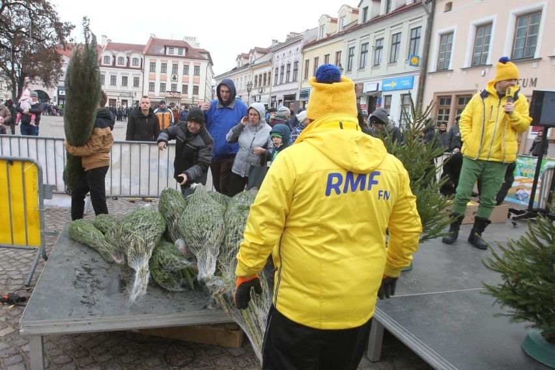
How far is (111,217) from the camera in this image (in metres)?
3.88

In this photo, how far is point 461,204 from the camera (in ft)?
15.9

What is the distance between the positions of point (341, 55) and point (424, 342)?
33.4 m

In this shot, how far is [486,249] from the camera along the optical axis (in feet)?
15.4

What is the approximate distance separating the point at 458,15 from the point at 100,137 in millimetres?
22024

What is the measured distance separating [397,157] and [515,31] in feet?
60.9

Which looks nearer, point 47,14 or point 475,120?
point 475,120

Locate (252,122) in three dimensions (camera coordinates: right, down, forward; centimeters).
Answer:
(-38, -93, 591)

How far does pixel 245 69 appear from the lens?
64.0 metres

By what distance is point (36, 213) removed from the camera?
3961 millimetres

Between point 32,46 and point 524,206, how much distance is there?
116 ft

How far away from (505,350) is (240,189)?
13.4 feet

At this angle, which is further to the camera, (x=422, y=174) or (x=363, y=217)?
(x=422, y=174)

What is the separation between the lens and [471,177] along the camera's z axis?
4.71 m

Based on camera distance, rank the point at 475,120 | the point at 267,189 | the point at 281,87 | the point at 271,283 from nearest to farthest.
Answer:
1. the point at 267,189
2. the point at 271,283
3. the point at 475,120
4. the point at 281,87

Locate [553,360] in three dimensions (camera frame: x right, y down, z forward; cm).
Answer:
(170, 108, 242)

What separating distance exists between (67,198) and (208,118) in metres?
3.17

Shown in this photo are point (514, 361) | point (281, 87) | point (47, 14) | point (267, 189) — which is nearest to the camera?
point (267, 189)

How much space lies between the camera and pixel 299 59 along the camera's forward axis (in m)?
42.0

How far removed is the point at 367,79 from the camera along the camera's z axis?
2916cm

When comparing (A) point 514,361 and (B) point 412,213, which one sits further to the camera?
(A) point 514,361

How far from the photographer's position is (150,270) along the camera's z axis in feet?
9.57

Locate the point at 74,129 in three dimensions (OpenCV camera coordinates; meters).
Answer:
(-2.19, -0.60, 4.26)
